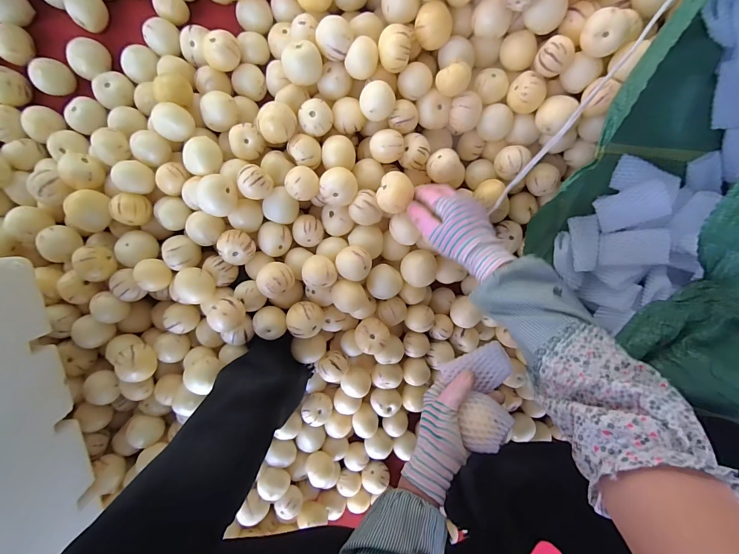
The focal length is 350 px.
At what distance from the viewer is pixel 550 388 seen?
1.123 ft

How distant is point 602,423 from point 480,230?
0.24m

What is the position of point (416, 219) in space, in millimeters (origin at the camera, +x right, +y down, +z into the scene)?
(61, -75, 452)

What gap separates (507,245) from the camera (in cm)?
58.7

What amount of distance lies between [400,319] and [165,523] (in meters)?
0.37

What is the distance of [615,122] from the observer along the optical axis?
16.72 inches

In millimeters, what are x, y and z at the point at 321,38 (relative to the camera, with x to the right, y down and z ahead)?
(-64, -319, 467)

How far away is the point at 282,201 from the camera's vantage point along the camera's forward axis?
0.50 m

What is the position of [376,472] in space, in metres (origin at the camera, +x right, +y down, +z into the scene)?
(0.013, 0.356, 0.635)

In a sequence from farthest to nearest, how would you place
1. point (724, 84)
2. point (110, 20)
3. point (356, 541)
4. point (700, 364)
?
1. point (110, 20)
2. point (724, 84)
3. point (700, 364)
4. point (356, 541)

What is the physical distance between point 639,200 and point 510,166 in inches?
7.14

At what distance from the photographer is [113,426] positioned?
0.56m

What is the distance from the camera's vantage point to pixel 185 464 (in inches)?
13.29

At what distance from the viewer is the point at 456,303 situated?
0.58 metres

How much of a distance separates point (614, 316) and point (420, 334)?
0.989 feet

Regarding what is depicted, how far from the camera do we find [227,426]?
0.39 meters

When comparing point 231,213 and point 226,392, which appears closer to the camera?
point 226,392

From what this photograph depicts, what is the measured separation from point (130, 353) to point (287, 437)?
0.27 meters

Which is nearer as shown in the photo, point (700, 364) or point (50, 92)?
point (700, 364)

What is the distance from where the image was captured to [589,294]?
564mm

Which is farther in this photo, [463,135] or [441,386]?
[463,135]

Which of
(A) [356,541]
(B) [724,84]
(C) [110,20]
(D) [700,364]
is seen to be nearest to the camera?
(A) [356,541]

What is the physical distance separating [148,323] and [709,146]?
0.88m
